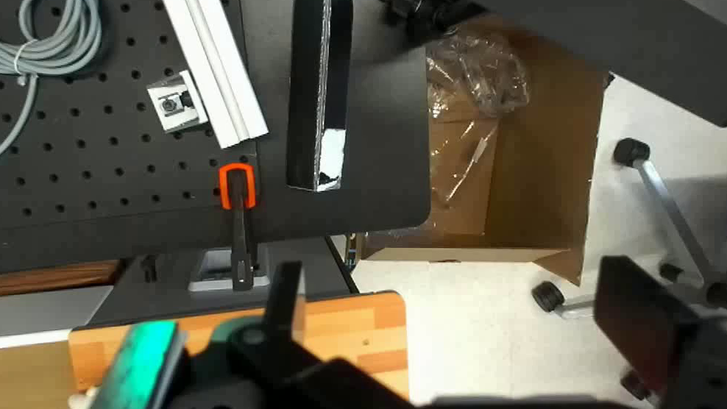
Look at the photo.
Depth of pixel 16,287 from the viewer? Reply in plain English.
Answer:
The picture puts pixel 16,287 at a depth of 0.740 m.
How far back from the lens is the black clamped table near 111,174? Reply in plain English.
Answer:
Seen from the camera, the black clamped table near 111,174 lies at a depth of 0.452 m.
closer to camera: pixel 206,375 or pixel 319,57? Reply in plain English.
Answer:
Between pixel 206,375 and pixel 319,57, the lens is nearest to pixel 206,375.
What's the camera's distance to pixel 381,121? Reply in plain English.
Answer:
Along the camera's viewing axis, pixel 381,121 is 0.501 m out.
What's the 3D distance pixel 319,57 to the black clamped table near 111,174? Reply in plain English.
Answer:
Measured point to point, pixel 319,57 and the black clamped table near 111,174 are 0.200 m apart.
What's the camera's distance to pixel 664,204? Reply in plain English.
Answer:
As far as I can tell, pixel 664,204 is 1.346 m from the camera.
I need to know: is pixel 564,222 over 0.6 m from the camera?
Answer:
yes
